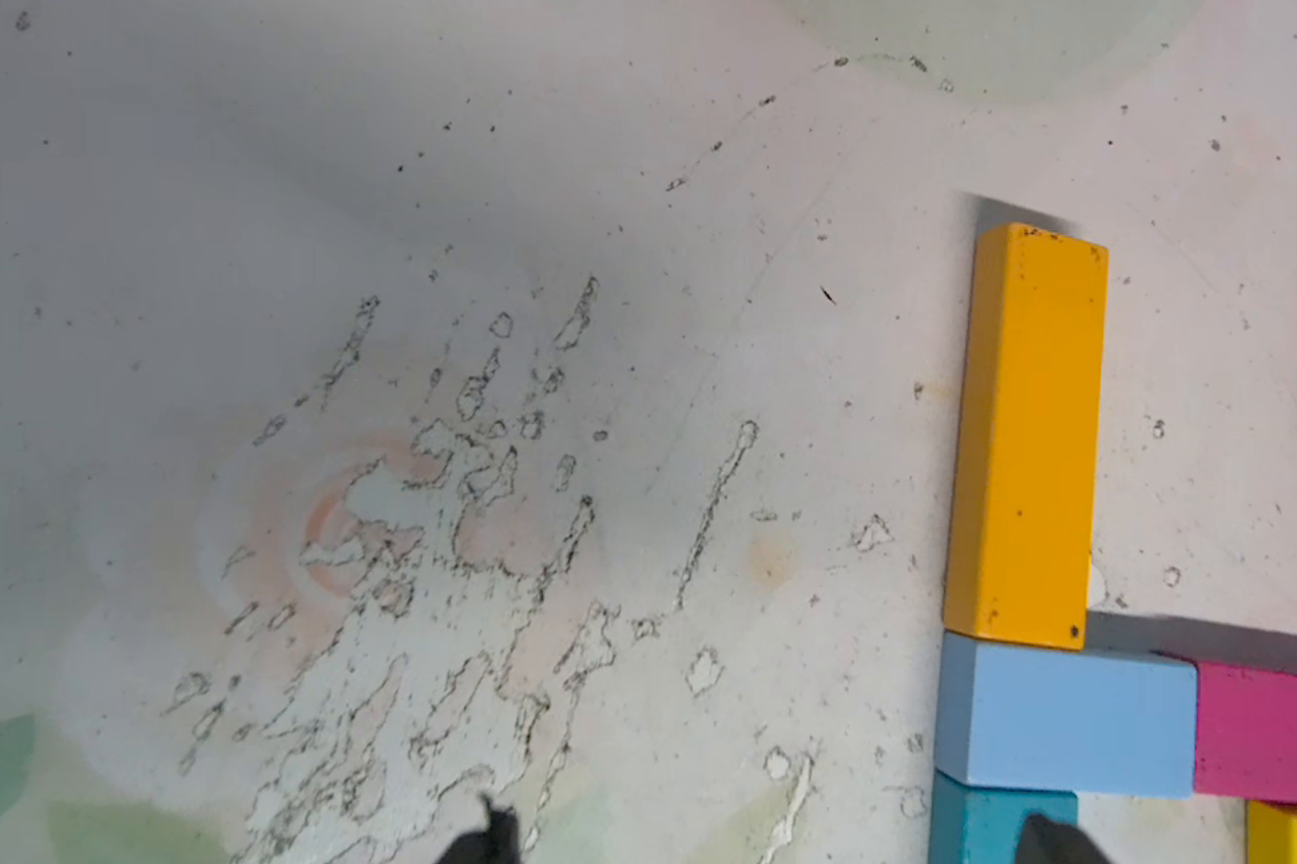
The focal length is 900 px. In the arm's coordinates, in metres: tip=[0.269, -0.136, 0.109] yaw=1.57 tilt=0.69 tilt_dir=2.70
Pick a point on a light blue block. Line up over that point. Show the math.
Light blue block: at (1048, 718)
Spot straight below the gripper: (618, 640)
Error right in the picture ~ 0.092 m
Error up in the picture ~ -0.019 m
Picture right, in the arm's axes = (cos(yaw), sin(yaw)) = (cos(1.57), sin(1.57)) = (0.001, 1.000)
Picture up, in the arm's axes = (-sin(yaw), cos(yaw)) = (-1.000, 0.001)
Move = error right * picture right + error up * picture up = 0.092 * (0.001, 1.000) + (-0.019) * (-1.000, 0.001) = (0.019, 0.092) m
Target = tip + move = (0.269, -0.136) + (0.019, 0.092) = (0.288, -0.044) m
Distance to move = sqrt(0.019**2 + 0.092**2) = 0.094 m
Lined up before the move (within 0.02 m)? 0.094 >= 0.02, so no
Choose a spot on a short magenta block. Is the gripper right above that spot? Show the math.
Short magenta block: at (1289, 734)
Spot straight below the gripper: (618, 640)
Error right in the picture ~ 0.161 m
Error up in the picture ~ -0.028 m
Picture right, in the arm's axes = (cos(yaw), sin(yaw)) = (cos(1.57), sin(1.57)) = (0.001, 1.000)
Picture up, in the arm's axes = (-sin(yaw), cos(yaw)) = (-1.000, 0.001)
Move = error right * picture right + error up * picture up = 0.161 * (0.001, 1.000) + (-0.028) * (-1.000, 0.001) = (0.028, 0.161) m
Target = tip + move = (0.269, -0.136) + (0.028, 0.161) = (0.297, 0.025) m
Distance to move = sqrt(0.028**2 + 0.161**2) = 0.163 m
Lined up (within 0.02 m)? 0.163 >= 0.02, so no
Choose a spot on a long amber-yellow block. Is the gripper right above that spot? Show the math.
Long amber-yellow block: at (1022, 439)
Spot straight below the gripper: (618, 640)
Error right in the picture ~ 0.088 m
Error up in the picture ~ 0.039 m
Picture right, in the arm's axes = (cos(yaw), sin(yaw)) = (cos(1.57), sin(1.57)) = (0.001, 1.000)
Picture up, in the arm's axes = (-sin(yaw), cos(yaw)) = (-1.000, 0.001)
Move = error right * picture right + error up * picture up = 0.088 * (0.001, 1.000) + 0.039 * (-1.000, 0.001) = (-0.039, 0.088) m
Target = tip + move = (0.269, -0.136) + (-0.039, 0.088) = (0.230, -0.048) m
Distance to move = sqrt((-0.039)**2 + 0.088**2) = 0.096 m
Lined up (within 0.02 m)? 0.096 >= 0.02, so no
